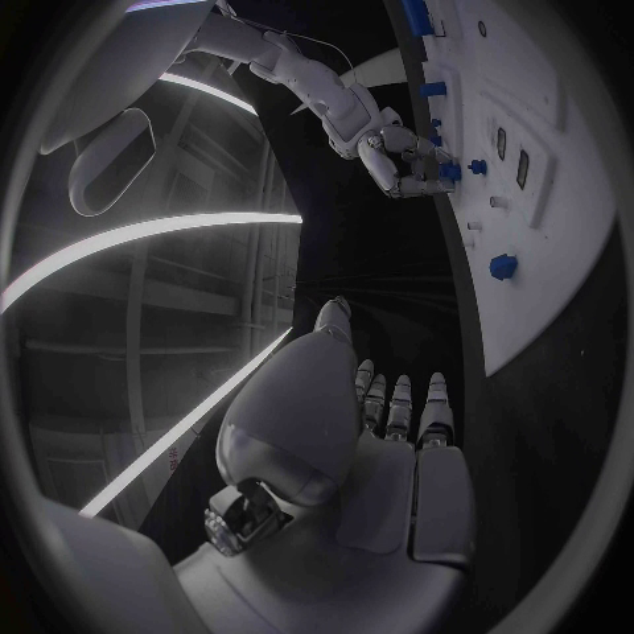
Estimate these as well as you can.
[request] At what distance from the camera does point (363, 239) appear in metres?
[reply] The camera is 1.28 m from point (363, 239).
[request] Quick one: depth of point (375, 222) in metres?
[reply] It's about 1.26 m away.
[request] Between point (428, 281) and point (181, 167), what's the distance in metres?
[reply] Around 3.08 m.
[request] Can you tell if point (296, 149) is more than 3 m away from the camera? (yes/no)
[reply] No.
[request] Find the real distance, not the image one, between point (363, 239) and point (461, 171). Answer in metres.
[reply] About 1.15 m apart.
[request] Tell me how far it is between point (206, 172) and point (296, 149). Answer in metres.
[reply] Around 1.83 m, point to point.
